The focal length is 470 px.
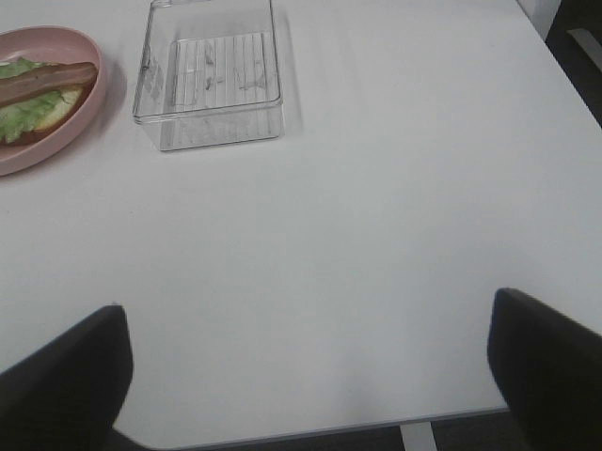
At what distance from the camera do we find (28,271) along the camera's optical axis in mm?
383

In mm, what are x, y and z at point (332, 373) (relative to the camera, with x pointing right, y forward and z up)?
(21, 317, -111)

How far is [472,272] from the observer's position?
0.350m

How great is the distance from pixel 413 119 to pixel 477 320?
0.199 meters

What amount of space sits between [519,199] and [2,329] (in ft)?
1.356

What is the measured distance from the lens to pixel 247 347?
0.332 m

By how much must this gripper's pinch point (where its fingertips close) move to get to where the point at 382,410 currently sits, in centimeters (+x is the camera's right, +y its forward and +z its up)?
(5.1, 18.2, -9.8)

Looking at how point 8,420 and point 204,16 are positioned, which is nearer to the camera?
point 8,420

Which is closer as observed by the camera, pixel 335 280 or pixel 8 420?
pixel 8 420

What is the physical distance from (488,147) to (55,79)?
16.55 inches

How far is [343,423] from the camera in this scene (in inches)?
11.79

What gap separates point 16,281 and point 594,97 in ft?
1.763

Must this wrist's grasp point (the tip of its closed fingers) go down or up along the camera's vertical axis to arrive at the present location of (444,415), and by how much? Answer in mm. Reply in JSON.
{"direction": "down", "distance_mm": 99}

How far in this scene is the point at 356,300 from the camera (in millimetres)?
345

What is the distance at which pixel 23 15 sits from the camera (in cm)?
60.4

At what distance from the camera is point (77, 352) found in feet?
0.311

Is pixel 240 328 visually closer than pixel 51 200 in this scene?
Yes

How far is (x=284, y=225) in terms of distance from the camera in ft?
1.271

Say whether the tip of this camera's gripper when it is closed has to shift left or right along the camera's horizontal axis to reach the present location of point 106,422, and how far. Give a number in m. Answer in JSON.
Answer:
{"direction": "left", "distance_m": 0.044}

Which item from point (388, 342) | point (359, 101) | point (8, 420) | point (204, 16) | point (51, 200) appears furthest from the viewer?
point (204, 16)

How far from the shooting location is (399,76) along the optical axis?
481mm

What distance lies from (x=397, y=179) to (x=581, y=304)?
163mm

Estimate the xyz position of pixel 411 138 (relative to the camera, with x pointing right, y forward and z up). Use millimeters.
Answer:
(101, 431, 64)

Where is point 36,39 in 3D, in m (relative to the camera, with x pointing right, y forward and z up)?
(-0.299, 0.535, 0.189)

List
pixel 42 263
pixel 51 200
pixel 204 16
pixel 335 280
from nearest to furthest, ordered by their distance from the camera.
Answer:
1. pixel 335 280
2. pixel 42 263
3. pixel 51 200
4. pixel 204 16

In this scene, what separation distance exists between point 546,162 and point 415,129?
0.113 m

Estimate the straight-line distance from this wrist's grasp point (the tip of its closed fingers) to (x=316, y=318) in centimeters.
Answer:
22.5
